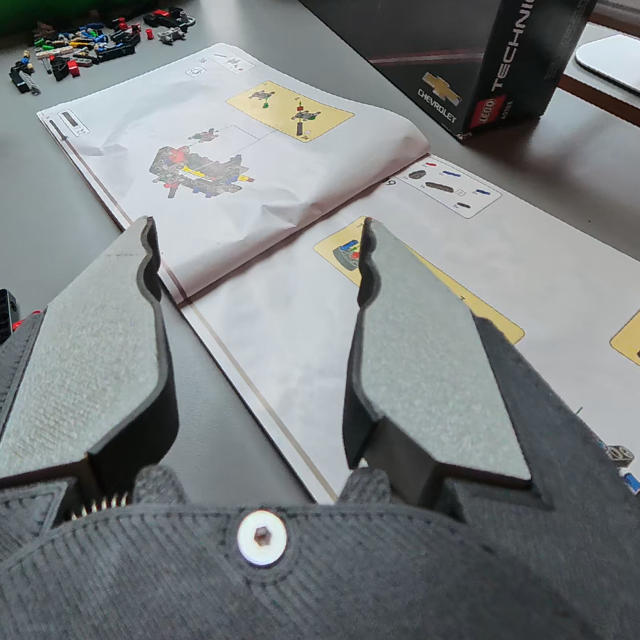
Operator: Compute the depth of the spot at pixel [13, 428] in camera coordinates.
Robot: 6.3 centimeters
Operator: Depth reading at the spot at pixel [458, 387]?
Robot: 8.2 centimeters
Operator: what is distance of the spot at pixel [439, 74] to the camera
Robot: 27.4 centimeters
